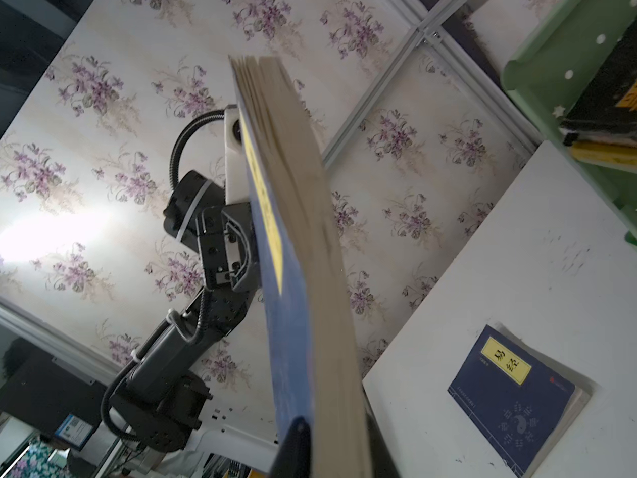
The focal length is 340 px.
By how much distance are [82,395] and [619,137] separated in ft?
3.70

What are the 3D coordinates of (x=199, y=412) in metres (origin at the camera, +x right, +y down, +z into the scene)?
(-0.183, 0.251, 0.534)

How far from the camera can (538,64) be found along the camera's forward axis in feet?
0.84

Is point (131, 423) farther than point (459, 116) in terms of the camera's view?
No

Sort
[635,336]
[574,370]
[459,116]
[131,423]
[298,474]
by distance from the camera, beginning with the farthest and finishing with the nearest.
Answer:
[459,116], [131,423], [574,370], [635,336], [298,474]

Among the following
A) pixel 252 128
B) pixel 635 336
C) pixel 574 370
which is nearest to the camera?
pixel 252 128

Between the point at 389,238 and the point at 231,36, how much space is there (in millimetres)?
567

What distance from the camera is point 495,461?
0.46m

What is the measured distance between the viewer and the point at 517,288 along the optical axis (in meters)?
0.60

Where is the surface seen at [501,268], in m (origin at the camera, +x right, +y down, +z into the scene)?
(0.367, 0.054, 0.668)

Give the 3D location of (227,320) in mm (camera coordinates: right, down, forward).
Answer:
(-106, 89, 403)

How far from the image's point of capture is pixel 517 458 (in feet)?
1.42

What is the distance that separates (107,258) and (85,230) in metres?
0.07

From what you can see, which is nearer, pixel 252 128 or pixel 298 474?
pixel 298 474

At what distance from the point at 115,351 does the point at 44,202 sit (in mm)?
351

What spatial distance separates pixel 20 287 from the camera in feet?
2.53

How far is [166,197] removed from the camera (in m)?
0.79

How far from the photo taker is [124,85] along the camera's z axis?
2.405ft

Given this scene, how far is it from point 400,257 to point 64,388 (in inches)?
35.55

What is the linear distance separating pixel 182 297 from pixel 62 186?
0.34 metres

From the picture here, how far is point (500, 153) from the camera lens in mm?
856

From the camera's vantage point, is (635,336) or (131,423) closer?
(635,336)

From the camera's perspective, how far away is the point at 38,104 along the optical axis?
71.6 centimetres
